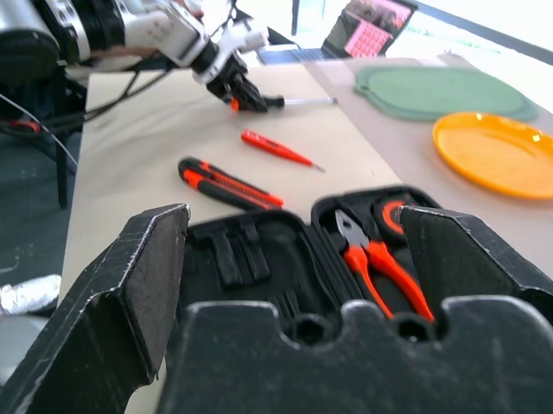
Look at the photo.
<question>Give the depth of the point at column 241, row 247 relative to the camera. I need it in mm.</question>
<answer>319mm</answer>
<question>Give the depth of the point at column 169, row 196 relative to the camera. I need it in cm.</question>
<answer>38.8cm</answer>
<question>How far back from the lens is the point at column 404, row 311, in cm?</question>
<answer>27.7cm</answer>
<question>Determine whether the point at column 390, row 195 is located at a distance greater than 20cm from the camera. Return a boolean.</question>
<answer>true</answer>
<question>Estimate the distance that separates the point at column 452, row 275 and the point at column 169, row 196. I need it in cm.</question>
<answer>35.0cm</answer>
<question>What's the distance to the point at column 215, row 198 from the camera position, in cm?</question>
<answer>38.2cm</answer>
